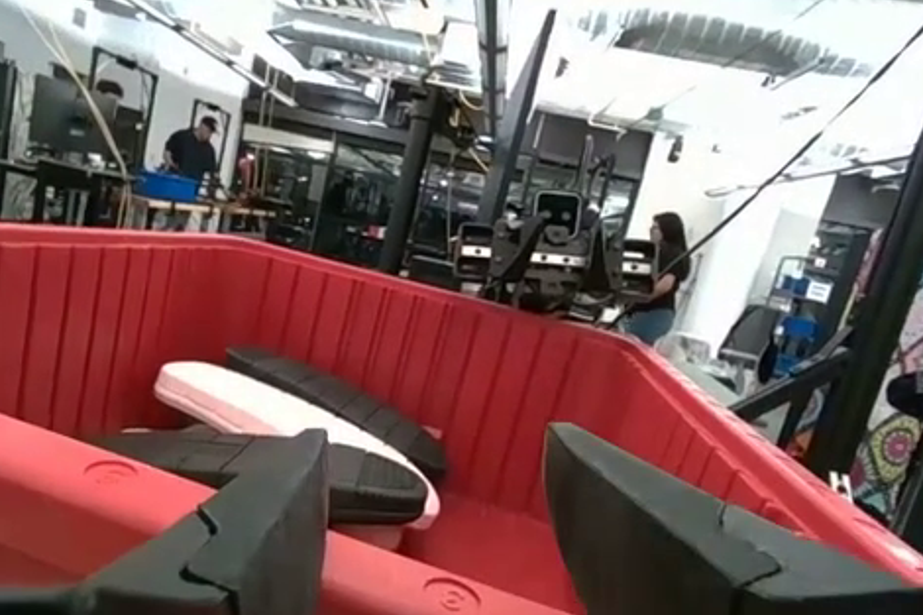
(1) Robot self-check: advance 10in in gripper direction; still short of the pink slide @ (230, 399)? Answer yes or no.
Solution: Yes.
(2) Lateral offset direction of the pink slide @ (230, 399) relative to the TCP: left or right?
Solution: Left.
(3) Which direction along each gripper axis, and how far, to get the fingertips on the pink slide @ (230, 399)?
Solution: 4.7in left, 6.1in down, 13.4in forward.
